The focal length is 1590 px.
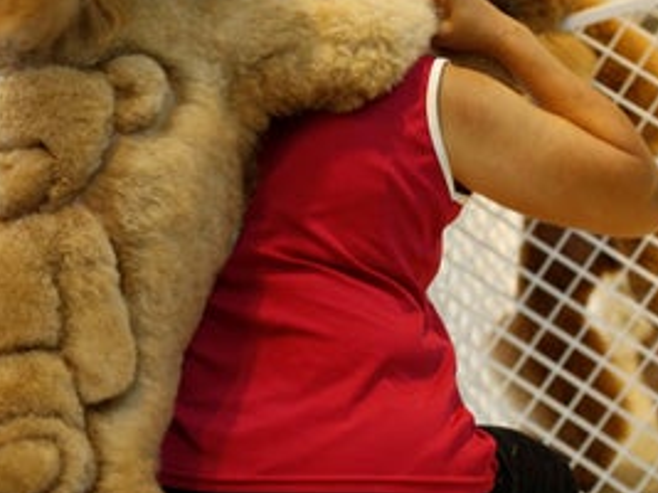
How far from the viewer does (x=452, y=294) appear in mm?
2251

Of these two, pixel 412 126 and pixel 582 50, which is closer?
pixel 412 126

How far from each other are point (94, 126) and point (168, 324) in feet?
0.52

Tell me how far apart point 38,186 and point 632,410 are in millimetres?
1579

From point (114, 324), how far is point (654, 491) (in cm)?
133

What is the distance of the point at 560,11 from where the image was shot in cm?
208

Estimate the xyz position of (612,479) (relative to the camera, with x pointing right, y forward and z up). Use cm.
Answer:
(38, 222, -31)

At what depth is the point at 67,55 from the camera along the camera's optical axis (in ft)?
3.81

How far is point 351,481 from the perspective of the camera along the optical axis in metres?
1.21

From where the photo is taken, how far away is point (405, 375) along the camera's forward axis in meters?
1.26

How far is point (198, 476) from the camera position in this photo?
122 cm

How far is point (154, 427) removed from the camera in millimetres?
1166

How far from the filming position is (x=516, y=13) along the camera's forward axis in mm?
2051

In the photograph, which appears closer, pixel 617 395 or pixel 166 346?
pixel 166 346

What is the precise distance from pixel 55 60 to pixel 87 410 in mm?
260

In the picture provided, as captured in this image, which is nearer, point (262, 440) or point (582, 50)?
point (262, 440)

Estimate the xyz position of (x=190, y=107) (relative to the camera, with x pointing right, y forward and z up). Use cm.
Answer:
(-10, 119, 10)

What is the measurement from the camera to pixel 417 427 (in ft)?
4.09

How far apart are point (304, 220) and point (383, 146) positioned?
0.08m

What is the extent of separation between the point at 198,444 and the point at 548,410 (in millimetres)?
1127

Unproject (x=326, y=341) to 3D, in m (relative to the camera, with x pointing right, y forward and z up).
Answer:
(0.00, 1.23, -0.07)
